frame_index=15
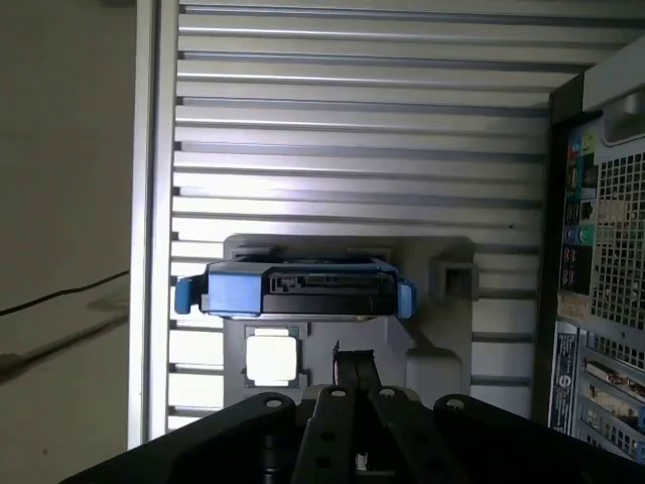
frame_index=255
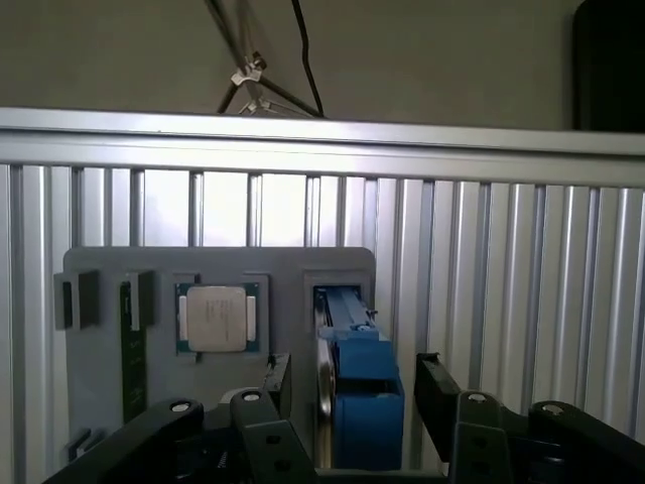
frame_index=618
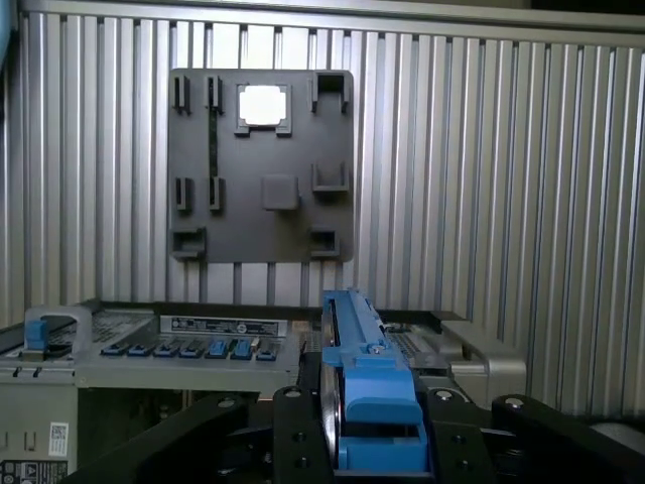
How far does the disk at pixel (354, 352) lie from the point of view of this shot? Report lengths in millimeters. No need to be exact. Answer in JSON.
{"value_mm": 126}
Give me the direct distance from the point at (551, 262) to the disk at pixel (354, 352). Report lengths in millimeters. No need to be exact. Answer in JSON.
{"value_mm": 444}
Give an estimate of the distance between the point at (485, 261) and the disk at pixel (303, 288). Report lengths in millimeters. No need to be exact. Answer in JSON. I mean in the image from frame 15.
{"value_mm": 222}
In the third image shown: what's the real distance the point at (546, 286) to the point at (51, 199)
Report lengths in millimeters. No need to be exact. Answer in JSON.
{"value_mm": 590}
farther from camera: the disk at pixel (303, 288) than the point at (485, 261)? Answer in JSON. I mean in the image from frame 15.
{"value": false}
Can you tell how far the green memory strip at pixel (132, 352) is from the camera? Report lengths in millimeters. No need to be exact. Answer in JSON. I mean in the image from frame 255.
{"value_mm": 252}
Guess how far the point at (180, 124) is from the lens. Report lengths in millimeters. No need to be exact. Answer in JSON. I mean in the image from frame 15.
{"value_mm": 363}
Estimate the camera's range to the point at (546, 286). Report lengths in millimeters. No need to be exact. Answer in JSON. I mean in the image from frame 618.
{"value_mm": 481}
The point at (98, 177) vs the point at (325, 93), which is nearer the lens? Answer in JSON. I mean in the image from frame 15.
{"value": "point at (325, 93)"}
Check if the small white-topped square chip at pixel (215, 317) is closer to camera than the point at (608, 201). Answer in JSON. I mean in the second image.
{"value": true}
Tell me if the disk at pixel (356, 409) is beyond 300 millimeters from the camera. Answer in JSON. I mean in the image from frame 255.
{"value": false}
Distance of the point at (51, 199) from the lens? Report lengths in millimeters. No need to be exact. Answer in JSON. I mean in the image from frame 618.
{"value_mm": 450}
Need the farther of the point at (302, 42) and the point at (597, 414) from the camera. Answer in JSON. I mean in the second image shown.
{"value": "point at (302, 42)"}
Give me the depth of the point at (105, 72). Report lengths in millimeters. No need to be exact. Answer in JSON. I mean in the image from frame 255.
{"value_mm": 1069}
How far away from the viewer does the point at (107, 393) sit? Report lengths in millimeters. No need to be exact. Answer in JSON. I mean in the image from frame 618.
{"value_mm": 342}
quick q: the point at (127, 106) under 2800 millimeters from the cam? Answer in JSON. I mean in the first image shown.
{"value": true}
